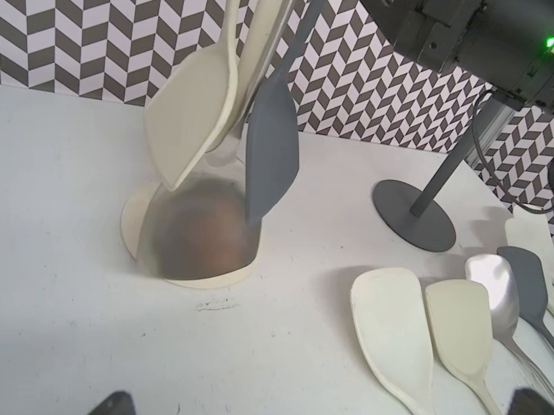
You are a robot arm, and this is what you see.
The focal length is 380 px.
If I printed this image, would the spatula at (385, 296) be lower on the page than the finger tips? No.
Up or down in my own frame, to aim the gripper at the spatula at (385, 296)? Move down.
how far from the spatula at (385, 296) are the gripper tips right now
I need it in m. 0.295 metres, roughly.
